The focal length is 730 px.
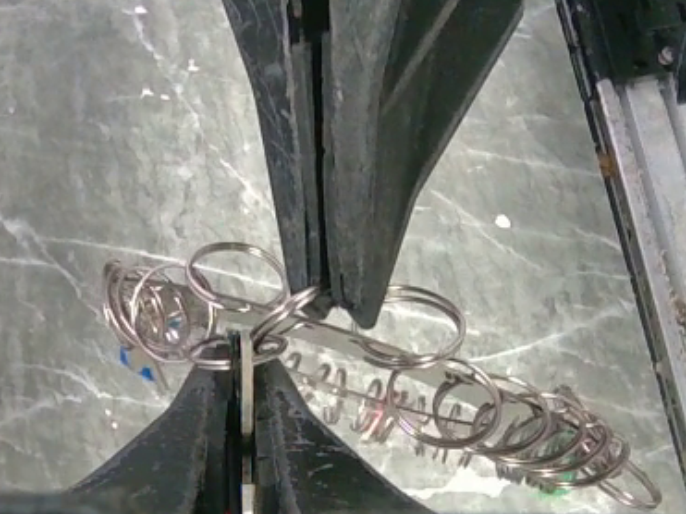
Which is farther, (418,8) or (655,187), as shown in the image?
(655,187)

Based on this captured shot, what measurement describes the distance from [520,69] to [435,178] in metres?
0.106

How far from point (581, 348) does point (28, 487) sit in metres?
0.387

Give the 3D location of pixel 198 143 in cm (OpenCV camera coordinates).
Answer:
(-11.1, -8.7, 54.8)

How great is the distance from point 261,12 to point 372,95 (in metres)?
0.022

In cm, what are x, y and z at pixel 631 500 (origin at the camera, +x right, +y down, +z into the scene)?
(16.8, 14.3, 44.4)

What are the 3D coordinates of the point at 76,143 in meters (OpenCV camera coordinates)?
(-0.210, -0.090, 0.553)

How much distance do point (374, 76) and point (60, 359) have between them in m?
0.457

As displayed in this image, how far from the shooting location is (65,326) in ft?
1.675

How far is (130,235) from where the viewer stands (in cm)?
52.9

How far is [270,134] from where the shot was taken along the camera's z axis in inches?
4.77

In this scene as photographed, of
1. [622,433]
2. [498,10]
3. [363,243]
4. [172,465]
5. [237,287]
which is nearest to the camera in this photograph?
[172,465]

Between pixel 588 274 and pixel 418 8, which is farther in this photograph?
pixel 588 274

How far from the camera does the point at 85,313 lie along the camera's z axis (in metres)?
0.513

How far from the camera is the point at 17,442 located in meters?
0.488

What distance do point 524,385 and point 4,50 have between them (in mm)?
484

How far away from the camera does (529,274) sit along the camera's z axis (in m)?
0.509

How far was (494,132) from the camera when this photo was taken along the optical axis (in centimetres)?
53.9

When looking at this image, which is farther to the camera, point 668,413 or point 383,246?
point 668,413

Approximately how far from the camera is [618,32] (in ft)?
1.791

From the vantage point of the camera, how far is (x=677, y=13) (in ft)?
1.778

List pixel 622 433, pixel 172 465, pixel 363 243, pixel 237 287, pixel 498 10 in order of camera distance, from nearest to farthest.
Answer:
pixel 172 465 → pixel 363 243 → pixel 498 10 → pixel 622 433 → pixel 237 287
